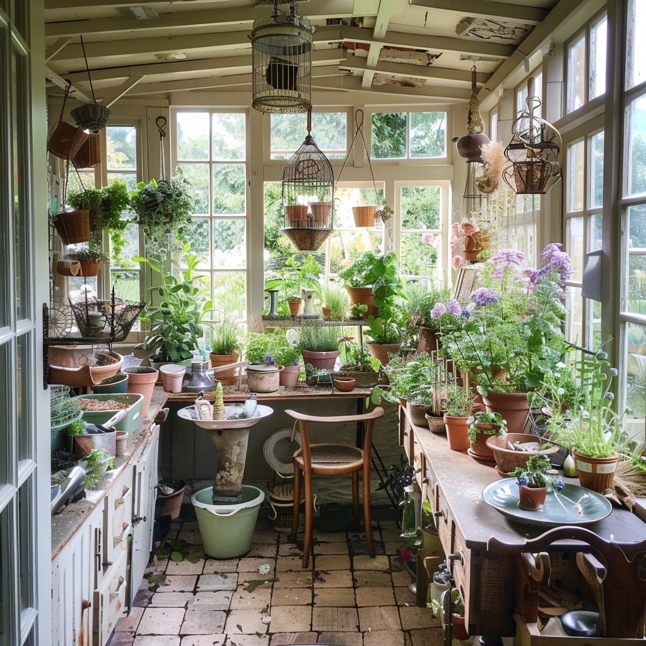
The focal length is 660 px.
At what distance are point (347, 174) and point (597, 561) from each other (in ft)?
12.8

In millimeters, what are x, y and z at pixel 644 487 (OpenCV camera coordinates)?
(1107, 566, 2285)

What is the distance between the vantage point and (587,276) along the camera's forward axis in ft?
9.19

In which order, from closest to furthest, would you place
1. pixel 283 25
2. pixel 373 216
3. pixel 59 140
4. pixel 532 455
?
pixel 532 455 < pixel 283 25 < pixel 59 140 < pixel 373 216

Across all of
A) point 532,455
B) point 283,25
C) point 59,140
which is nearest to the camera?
point 532,455

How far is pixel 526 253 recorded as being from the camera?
4.02 metres

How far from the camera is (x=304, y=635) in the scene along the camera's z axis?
3348 mm

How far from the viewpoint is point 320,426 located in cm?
499

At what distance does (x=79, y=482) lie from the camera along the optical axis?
2.44 meters

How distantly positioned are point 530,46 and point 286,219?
183 centimetres

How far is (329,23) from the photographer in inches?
175

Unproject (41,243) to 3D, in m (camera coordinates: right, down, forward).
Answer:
(-0.76, -0.21, 1.79)

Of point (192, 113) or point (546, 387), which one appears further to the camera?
point (192, 113)

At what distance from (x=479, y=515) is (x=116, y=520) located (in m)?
1.63

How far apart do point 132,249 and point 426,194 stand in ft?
7.92

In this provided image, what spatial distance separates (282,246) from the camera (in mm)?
9219

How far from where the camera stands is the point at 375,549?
170 inches

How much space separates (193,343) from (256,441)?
873mm

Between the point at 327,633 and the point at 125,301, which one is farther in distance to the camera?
the point at 327,633

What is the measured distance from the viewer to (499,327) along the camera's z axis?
9.44ft

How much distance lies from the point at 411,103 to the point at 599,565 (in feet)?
13.7

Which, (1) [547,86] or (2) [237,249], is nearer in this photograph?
(1) [547,86]

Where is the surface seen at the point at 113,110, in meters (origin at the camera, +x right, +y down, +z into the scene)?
(-1.65, -1.67, 5.22)
